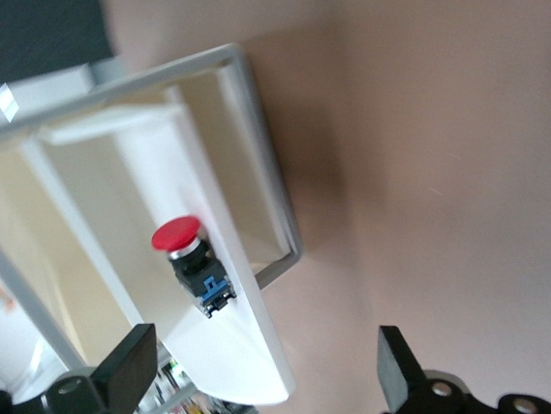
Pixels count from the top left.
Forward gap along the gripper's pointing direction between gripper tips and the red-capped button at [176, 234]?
12.5cm

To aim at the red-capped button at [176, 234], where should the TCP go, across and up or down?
7.7cm left; 2.8cm up

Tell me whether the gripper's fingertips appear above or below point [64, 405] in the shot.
above

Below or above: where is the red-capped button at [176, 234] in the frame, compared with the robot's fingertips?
above

